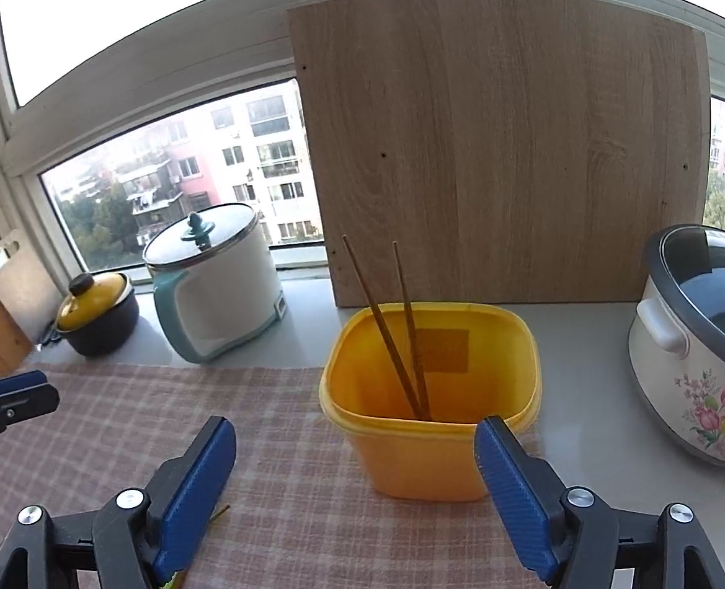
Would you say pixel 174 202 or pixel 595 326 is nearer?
pixel 595 326

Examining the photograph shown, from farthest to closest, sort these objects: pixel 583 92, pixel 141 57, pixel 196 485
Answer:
1. pixel 141 57
2. pixel 583 92
3. pixel 196 485

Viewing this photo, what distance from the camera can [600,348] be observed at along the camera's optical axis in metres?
0.403

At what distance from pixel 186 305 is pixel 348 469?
0.262 metres

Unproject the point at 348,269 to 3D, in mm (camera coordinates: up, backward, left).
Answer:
(34, -510, 18)

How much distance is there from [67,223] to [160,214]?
28.9cm

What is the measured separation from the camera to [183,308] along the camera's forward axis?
0.413 metres

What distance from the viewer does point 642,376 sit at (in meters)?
0.309

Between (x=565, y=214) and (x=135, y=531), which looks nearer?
(x=135, y=531)

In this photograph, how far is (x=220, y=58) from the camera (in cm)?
41.1

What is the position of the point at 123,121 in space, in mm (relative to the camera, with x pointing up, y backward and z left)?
(289, -484, 384)

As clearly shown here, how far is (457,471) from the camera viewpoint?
241 mm

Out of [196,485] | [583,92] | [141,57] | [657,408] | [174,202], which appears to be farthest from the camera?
[174,202]

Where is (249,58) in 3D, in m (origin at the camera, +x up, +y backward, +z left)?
(0.308, -0.410, 0.143)

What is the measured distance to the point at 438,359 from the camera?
31.9 centimetres

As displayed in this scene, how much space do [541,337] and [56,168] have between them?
3.095 feet

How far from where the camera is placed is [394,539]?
0.272 meters

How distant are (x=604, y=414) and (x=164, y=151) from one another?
74.9cm

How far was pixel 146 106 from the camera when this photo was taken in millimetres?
460

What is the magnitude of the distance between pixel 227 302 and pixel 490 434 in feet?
1.357

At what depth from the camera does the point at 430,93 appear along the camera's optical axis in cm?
38.6

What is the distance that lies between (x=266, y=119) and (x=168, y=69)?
0.572 ft

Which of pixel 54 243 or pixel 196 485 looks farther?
pixel 54 243
